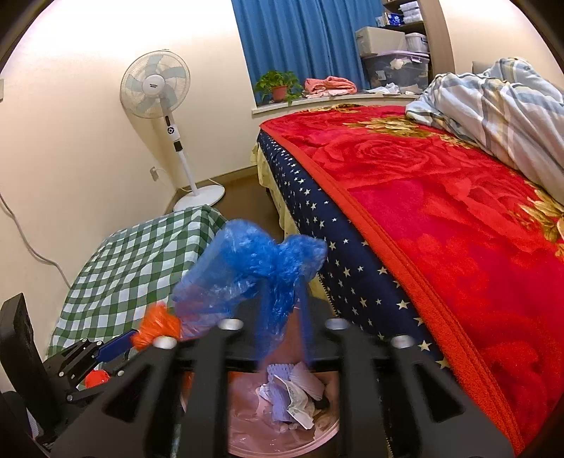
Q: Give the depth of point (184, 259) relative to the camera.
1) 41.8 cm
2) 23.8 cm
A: 1) 41.8 cm
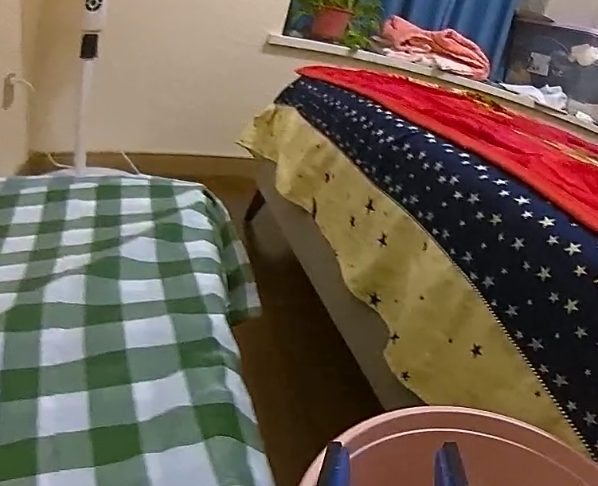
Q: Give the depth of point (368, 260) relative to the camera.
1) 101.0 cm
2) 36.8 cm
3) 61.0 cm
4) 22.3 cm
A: 3) 61.0 cm
